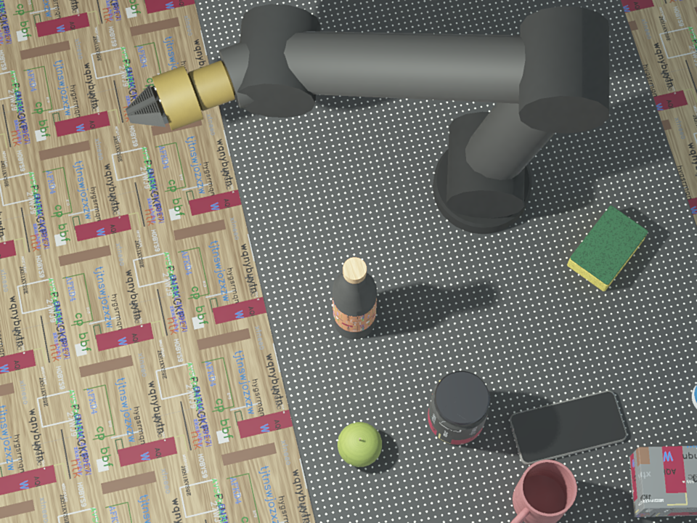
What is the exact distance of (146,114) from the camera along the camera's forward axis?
1.967 m

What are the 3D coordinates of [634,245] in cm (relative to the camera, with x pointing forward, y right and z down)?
(210.6, 40.9, -2.2)

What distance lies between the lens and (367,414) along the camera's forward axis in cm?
206.6

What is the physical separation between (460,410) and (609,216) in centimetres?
39.0

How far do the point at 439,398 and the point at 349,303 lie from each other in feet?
0.564

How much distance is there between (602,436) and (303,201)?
1.797 ft

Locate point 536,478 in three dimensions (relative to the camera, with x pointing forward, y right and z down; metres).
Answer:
(2.032, 0.259, 0.298)

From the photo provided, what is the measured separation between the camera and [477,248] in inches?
84.38

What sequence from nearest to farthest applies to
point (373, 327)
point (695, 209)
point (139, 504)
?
point (373, 327)
point (139, 504)
point (695, 209)

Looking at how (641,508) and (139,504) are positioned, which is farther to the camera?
(139,504)

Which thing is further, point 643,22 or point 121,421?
point 643,22

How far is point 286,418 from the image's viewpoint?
9.005ft

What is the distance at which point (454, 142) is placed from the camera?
6.789 ft

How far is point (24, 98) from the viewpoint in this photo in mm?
2954

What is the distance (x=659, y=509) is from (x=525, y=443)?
0.203 metres

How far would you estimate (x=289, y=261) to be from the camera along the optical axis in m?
2.138

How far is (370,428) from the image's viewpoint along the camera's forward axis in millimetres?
2012
